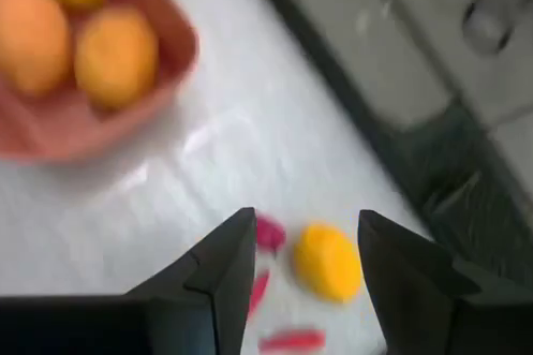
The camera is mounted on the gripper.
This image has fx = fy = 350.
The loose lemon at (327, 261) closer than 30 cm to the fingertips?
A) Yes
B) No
A
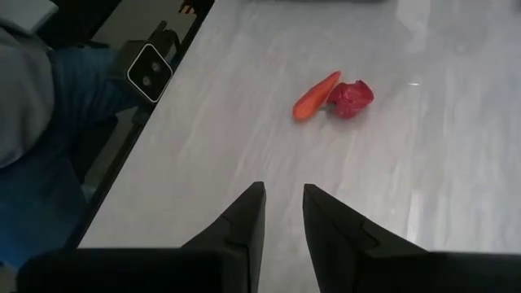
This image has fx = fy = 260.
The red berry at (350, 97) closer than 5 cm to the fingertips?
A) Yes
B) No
B
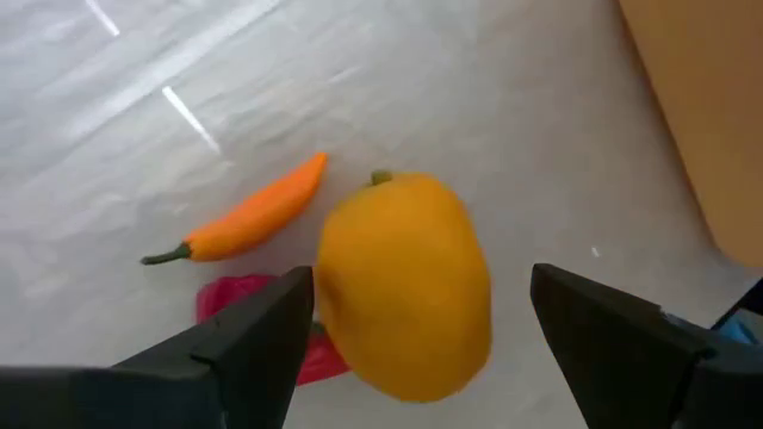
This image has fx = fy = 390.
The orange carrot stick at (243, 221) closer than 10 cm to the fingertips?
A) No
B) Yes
B
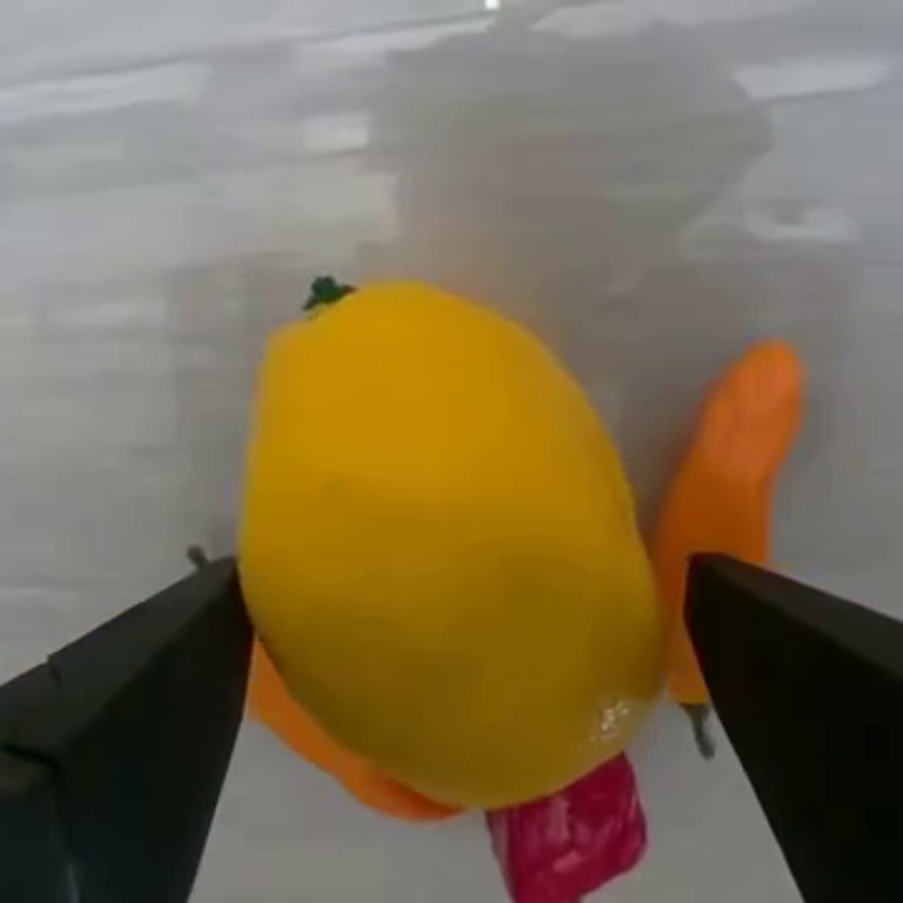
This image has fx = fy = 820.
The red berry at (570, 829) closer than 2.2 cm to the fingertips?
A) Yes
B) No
B
